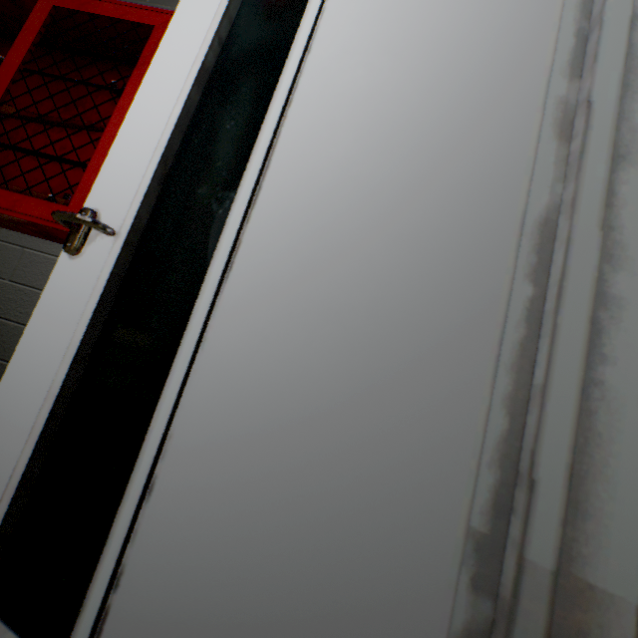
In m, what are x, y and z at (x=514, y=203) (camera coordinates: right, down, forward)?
(0.31, -0.18, 0.50)

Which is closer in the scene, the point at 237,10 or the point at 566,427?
the point at 566,427

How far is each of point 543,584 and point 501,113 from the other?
71cm

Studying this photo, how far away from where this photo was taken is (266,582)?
18.0 inches

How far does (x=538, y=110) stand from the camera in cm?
53

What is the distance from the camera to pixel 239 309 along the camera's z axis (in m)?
0.59

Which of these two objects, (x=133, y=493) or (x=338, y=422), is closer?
(x=338, y=422)

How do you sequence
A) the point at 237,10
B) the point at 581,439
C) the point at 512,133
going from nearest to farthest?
the point at 581,439 → the point at 512,133 → the point at 237,10

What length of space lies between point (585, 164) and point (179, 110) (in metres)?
0.87

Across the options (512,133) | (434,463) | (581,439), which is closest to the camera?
(434,463)

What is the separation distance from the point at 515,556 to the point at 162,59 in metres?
1.33

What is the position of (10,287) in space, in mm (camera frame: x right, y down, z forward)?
(-1403, -143, 1450)

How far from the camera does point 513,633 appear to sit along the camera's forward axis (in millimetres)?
411

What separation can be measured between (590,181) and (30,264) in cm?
201

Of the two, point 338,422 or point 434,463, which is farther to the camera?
point 338,422

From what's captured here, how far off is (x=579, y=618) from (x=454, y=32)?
0.99 meters

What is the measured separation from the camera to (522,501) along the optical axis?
1.46ft

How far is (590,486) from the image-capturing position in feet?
1.54

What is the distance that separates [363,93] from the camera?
0.65 meters

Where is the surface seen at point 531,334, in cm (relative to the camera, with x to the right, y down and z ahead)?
(34, 3, 52)

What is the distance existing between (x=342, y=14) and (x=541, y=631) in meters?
1.16

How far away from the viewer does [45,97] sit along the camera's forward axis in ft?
5.40

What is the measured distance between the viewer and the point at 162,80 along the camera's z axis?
2.82 ft
